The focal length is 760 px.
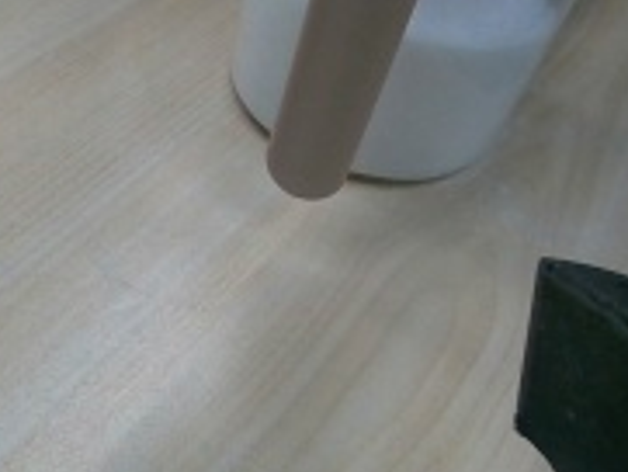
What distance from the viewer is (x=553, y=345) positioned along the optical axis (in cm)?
9.7

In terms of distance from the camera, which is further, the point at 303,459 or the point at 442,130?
the point at 442,130

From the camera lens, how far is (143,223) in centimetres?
17.6

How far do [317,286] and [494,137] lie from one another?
0.072 metres

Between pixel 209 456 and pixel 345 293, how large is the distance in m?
0.053

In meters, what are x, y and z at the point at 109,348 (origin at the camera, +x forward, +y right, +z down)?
(0.152, -0.043, 0.024)

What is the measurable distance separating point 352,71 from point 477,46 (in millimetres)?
48

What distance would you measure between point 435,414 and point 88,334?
0.074m

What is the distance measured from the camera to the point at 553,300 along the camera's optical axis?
9.7cm

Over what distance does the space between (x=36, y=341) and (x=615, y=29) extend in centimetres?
23.5

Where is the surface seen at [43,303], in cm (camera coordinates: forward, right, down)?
(15.5, -5.8, 1.5)

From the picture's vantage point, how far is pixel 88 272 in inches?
6.43

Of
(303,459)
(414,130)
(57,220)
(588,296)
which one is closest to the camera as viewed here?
(588,296)

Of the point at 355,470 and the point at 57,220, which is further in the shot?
the point at 57,220

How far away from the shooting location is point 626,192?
227 millimetres

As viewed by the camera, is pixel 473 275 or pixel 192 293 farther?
pixel 473 275

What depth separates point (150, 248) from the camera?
0.172 metres

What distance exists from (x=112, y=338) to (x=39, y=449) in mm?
28

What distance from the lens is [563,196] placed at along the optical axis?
220mm

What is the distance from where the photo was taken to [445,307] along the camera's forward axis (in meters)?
0.183

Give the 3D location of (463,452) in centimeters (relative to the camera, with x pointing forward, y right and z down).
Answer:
(15.8, 2.9, 4.4)

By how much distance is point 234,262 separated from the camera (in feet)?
0.578

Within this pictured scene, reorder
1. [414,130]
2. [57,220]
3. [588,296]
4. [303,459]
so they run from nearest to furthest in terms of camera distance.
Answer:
1. [588,296]
2. [303,459]
3. [57,220]
4. [414,130]
